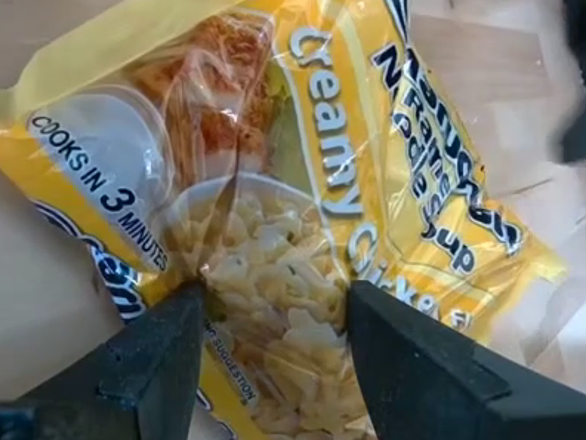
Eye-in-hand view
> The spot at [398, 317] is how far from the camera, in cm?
8.8 cm
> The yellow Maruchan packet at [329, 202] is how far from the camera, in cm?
10.1 cm
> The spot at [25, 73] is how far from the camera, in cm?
8.0 cm
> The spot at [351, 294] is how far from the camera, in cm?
10.3 cm
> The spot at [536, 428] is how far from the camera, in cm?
5.2 cm
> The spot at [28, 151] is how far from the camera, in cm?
7.9 cm
